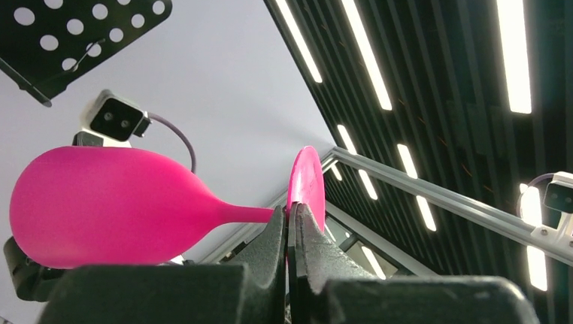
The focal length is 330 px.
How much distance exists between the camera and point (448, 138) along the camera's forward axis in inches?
88.67

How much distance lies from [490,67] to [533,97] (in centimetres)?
25.5

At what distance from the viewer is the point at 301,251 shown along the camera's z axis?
0.09 meters

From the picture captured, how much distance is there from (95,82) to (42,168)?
2.180 feet

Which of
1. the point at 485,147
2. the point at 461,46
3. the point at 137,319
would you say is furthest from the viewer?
the point at 485,147

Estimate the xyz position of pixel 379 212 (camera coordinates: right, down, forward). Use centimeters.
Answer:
(119.6, 64.9, 414.5)

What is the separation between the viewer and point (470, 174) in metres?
2.31

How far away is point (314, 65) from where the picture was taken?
314.9cm

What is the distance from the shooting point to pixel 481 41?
1626 millimetres

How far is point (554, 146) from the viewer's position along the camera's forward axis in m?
1.68

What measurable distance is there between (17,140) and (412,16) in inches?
74.56

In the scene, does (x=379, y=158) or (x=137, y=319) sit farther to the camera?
(x=379, y=158)

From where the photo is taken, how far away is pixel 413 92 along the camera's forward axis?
7.381ft

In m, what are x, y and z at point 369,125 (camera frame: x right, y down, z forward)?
(0.778, -0.336, 3.030)

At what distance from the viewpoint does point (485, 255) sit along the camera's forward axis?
9.283ft

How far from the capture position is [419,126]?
2.44 m

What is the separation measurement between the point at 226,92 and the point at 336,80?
7.719ft

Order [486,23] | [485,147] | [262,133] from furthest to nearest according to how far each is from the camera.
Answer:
[485,147]
[486,23]
[262,133]

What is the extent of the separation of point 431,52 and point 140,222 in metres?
2.11

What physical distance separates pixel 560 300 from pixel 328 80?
2.62m

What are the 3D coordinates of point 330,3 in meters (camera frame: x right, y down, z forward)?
(0.326, -1.170, 2.401)

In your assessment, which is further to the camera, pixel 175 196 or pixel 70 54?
pixel 70 54

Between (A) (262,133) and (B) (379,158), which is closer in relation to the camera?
(A) (262,133)
